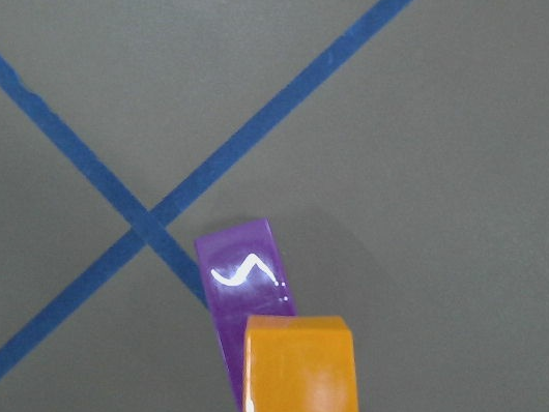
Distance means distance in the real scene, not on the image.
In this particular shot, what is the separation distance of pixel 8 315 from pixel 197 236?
91 mm

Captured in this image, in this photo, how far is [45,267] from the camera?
0.209 metres

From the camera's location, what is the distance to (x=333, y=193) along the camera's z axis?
214mm

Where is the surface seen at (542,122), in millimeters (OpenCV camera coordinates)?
(118, -37, 217)

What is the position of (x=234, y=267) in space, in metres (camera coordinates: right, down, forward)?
(-0.015, 0.024, 0.185)

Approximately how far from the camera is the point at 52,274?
0.687ft

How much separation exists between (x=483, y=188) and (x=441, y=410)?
0.099 m

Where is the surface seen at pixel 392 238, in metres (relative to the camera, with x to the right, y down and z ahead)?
(0.052, 0.014, 0.213)

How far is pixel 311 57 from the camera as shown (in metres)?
0.216

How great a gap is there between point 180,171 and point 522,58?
16.0cm

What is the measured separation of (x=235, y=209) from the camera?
212mm

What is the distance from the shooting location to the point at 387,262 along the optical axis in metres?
0.213

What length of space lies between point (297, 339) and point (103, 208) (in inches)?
4.59

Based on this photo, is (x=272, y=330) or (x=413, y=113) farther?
(x=413, y=113)

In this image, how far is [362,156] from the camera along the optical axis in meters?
0.215

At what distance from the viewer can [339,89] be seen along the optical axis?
0.216 metres

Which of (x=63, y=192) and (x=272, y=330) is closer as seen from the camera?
(x=272, y=330)

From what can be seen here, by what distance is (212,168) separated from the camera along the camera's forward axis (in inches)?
8.38

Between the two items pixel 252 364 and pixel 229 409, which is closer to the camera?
pixel 252 364

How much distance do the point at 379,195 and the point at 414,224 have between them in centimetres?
2.0
